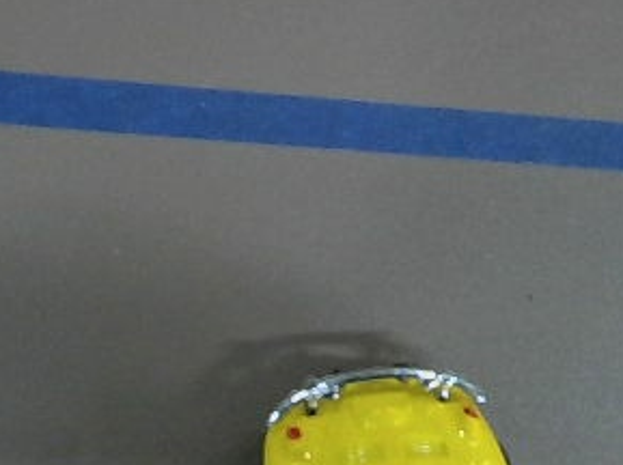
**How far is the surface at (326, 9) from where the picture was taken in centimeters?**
19.5

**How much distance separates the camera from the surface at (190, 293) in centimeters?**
19.4

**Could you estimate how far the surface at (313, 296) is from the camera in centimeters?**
19.7

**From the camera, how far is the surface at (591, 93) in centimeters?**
20.2

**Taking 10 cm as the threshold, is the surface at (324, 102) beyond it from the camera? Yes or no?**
Yes.

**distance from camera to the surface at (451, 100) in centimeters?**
19.9

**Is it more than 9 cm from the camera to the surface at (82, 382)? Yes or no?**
Yes.

